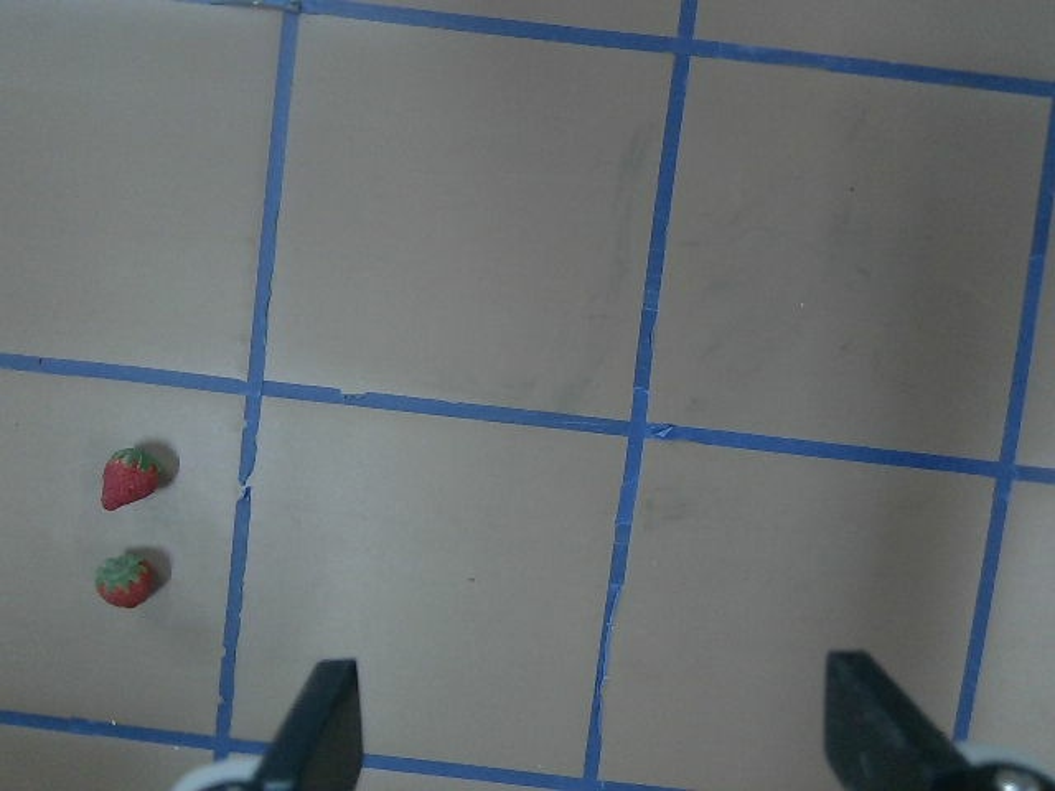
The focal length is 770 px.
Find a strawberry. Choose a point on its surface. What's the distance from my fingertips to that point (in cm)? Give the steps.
Where the fingertips would meet: at (588, 673), depth ~ 16.0 cm
Strawberry: at (129, 473), depth ~ 46.0 cm
Ahead = object depth - fingertip depth = 46.0 - 16.0 = 30.0 cm
Right of the fingertips ~ -25.3 cm
Down from the fingertips ~ -1.2 cm
Distance = sqrt(ahead**2 + right**2 + down**2) = sqrt(30.0**2 + (-25.3)**2 + (-1.2)**2) = 39.3 cm
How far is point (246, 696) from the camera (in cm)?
49.9
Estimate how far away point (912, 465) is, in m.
0.485
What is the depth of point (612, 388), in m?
0.483
